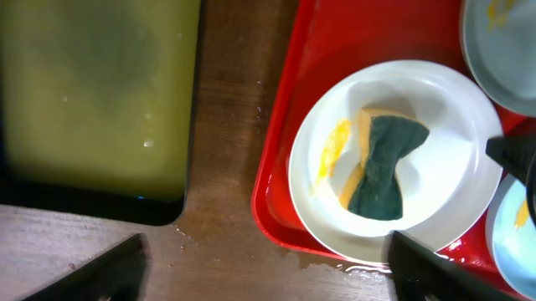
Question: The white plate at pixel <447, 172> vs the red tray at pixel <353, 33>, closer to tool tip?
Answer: the red tray

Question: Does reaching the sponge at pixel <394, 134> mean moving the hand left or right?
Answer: right

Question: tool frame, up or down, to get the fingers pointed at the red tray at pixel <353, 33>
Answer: up

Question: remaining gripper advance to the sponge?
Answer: 13.0 cm

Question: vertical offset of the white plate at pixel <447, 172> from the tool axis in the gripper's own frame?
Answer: down by 6.0 cm

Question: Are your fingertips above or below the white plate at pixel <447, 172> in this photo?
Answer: below

